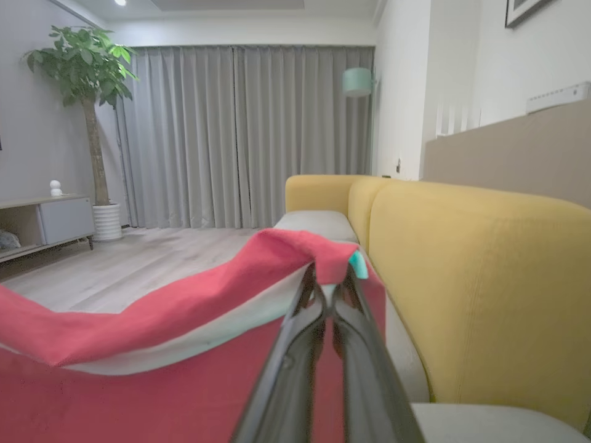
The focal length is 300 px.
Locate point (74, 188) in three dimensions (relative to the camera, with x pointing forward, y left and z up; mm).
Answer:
(3122, 2112, 309)

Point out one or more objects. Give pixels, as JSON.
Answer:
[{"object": "red hem", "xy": [177, 307]}]

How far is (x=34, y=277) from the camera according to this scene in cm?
217.7

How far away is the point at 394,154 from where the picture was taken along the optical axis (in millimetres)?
2356

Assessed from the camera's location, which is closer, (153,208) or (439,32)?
(439,32)

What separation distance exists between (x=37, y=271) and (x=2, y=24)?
1.855 meters

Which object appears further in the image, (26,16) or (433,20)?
(26,16)

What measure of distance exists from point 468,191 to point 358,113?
3.011 m

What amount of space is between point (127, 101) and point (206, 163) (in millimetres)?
1068

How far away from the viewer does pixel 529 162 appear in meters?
0.784

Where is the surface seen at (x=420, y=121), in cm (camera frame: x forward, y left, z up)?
(172.7, -71.5, 57.4)

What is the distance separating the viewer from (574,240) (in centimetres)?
45.3

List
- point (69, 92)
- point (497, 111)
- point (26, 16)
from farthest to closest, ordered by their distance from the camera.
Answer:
point (69, 92), point (26, 16), point (497, 111)

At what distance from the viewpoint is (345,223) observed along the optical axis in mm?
2124

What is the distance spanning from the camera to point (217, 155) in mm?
3710

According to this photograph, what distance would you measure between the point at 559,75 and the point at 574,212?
0.870m

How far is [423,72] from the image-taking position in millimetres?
1691

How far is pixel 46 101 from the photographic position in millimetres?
2845
